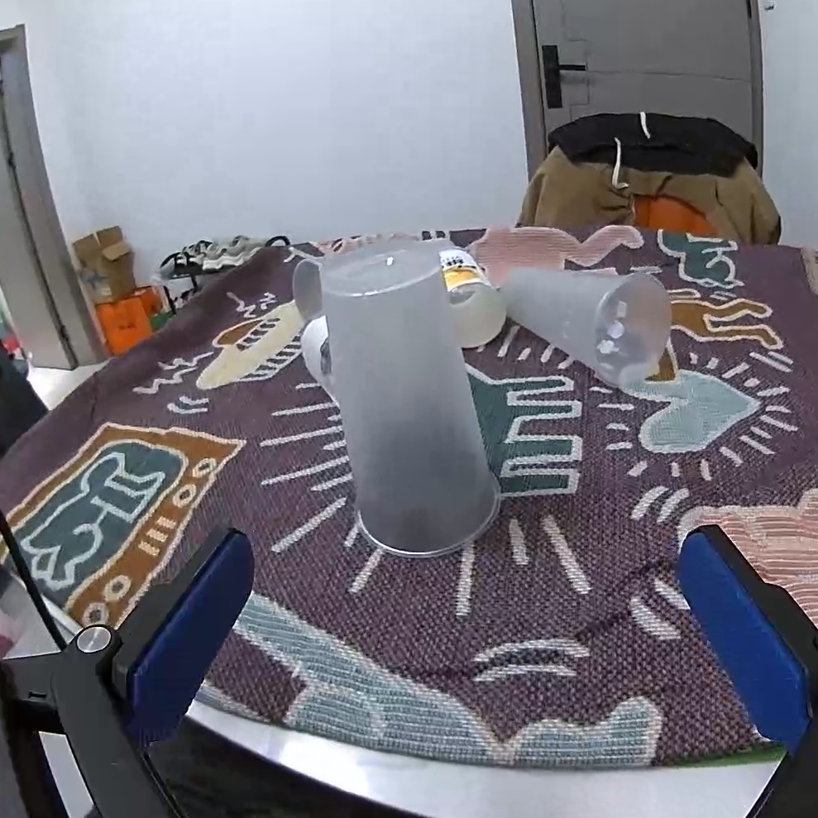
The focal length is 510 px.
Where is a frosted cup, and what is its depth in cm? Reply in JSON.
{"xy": [425, 485], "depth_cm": 25.0}
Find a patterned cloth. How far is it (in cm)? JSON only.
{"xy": [549, 642], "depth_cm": 20.7}
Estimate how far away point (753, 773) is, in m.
0.136
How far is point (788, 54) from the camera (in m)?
1.092
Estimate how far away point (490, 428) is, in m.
0.352
